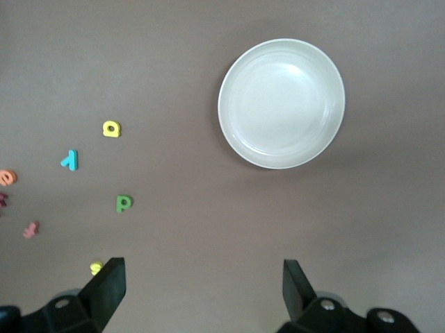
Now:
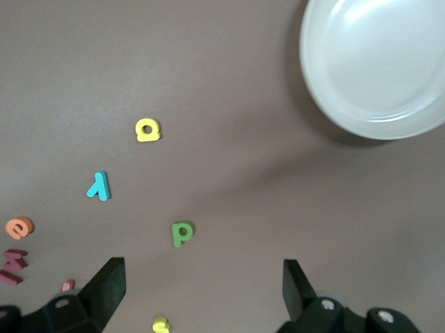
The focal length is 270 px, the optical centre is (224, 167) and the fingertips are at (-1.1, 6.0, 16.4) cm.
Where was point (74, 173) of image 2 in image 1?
[54, 147]
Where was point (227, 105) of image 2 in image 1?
[169, 123]
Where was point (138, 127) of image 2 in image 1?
[105, 125]
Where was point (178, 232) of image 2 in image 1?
[120, 202]
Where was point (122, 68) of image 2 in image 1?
[100, 84]
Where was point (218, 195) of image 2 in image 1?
[153, 181]
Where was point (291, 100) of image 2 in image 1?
[211, 128]
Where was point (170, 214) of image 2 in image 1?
[117, 188]
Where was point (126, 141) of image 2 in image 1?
[95, 133]
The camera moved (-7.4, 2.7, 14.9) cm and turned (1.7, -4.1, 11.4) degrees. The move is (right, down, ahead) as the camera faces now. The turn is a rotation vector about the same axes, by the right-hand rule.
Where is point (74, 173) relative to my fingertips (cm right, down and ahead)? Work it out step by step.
Same point in image 1: (54, 147)
Lens distortion: small, but the parallax is too slight for a reliable depth
Depth ≈ 31.5 cm
Right of the camera = (x − centre x) × depth / focal length = (74 − 224) × 31.5 / 270 = -17.5 cm
Down from the camera = (y − centre y) × depth / focal length = (173 − 167) × 31.5 / 270 = 0.7 cm
Offset = (right, down, depth) − fingertips = (-17.5, 0.7, 31.5) − (-1.1, 6.0, 16.4) = (-16.4, -5.3, 15.1) cm
Between the fingers? no
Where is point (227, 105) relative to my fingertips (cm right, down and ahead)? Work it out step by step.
Same point in image 1: (169, 123)
Lens distortion: small
With the camera's turn undone = (169, 123) rotated by (-1.7, 4.1, -11.4) degrees = (182, 141)
Parallax in x = 182 − 227 = -45 px
Pixels from centre = 182 − 224 = -42 px
Depth = (focal length × move right − pixels from centre × move ahead) / parallax = (270 × (-7.4) − (-42) × 14.9) / (-45) = (-1998 − (-625.8)) / (-45) = -1372.2 / (-45) = 30.5 cm
Right of the camera = (x − centre x) × depth / focal length = (227 − 224) × 30.5 / 270 = 0.3 cm
Down from the camera = (y − centre y) × depth / focal length = (105 − 167) × 30.5 / 270 = -7.0 cm
Offset = (right, down, depth) − fingertips = (0.3, -7.0, 30.5) − (-1.1, 6.0, 16.4) = (1.4, -13.0, 14.1) cm
Between the fingers? no
